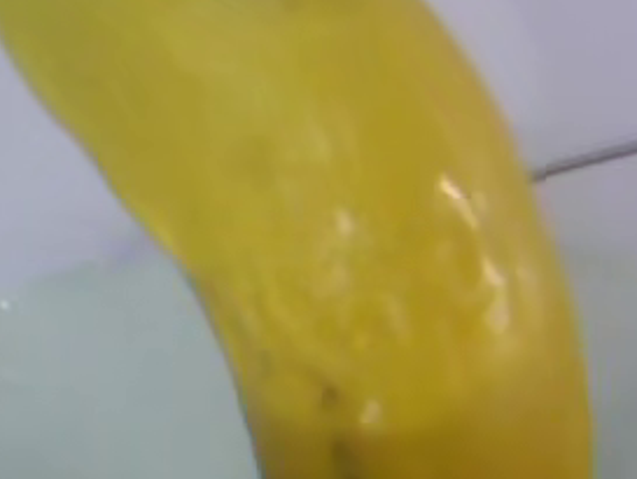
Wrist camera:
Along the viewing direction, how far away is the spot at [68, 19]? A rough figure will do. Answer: about 10 centimeters
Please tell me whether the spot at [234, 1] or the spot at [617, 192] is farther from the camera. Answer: the spot at [617, 192]
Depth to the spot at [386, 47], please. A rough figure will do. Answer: about 9 centimeters
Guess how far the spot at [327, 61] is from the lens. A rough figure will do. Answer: about 9 centimeters
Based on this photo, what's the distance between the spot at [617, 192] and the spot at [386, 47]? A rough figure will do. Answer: about 18 centimeters
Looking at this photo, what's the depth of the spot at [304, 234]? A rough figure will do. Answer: about 9 centimeters
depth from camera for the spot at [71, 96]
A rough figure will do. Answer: about 10 centimeters
